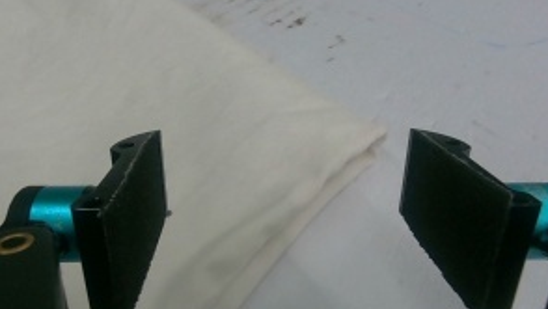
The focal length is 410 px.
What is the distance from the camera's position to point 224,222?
0.536ft

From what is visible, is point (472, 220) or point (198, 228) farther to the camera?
point (198, 228)

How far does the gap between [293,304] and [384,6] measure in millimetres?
213

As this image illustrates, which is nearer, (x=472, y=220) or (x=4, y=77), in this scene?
(x=472, y=220)

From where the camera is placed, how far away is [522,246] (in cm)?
7.7

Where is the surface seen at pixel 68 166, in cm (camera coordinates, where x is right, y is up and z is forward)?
(-9.8, -0.6, 18.5)

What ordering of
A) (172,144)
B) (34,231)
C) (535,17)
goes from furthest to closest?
(535,17) → (172,144) → (34,231)

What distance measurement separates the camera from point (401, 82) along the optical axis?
0.23 m

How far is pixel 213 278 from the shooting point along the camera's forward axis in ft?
0.48

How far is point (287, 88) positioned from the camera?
0.712 ft

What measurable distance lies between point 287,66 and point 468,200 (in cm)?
16.0

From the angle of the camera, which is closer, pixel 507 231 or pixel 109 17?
pixel 507 231

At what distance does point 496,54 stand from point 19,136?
26.6 cm

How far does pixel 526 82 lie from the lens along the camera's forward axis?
22.6 centimetres

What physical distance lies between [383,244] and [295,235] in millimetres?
34

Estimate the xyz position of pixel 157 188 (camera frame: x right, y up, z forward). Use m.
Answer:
(-0.030, -0.009, 0.102)

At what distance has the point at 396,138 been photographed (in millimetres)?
199

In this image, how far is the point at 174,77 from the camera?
0.742 ft

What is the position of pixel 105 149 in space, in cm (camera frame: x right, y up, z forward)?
(-8.2, 0.2, 19.1)

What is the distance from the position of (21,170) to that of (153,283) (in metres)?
0.09

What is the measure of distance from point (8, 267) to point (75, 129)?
0.16 metres

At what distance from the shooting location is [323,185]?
0.584 feet

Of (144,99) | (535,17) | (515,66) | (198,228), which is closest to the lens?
(198,228)
